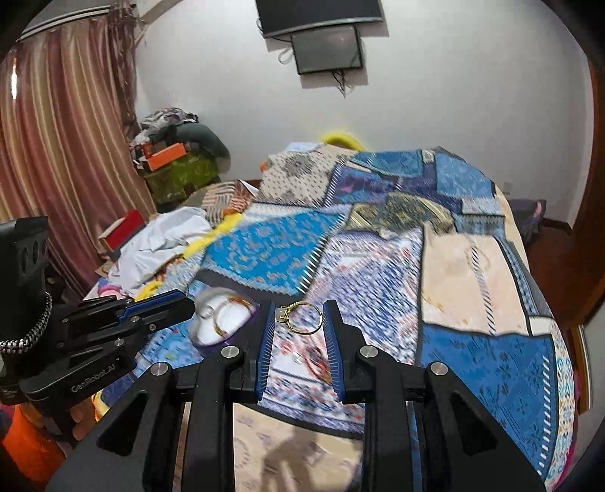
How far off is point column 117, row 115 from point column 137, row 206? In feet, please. 2.8 ft
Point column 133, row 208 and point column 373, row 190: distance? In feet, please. 5.8 ft
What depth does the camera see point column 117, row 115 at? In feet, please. 4.2 ft
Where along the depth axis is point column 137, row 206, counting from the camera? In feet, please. 5.1 ft
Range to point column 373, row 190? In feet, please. 2.2 ft
